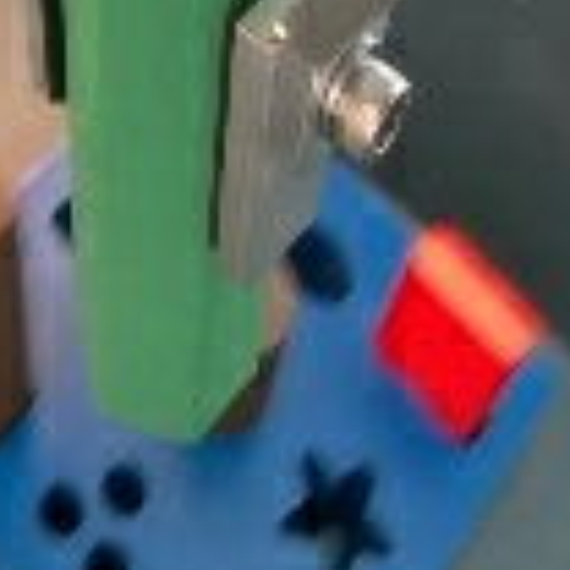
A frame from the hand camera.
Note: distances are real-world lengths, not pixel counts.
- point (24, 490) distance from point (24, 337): 51 millimeters.
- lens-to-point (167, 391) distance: 168 millimeters.
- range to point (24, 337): 316 millimeters.
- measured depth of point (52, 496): 340 millimeters.
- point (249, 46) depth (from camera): 114 millimeters.
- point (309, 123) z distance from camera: 118 millimeters.
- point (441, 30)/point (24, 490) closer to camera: Point (24, 490).
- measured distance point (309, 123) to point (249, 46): 11 millimeters.
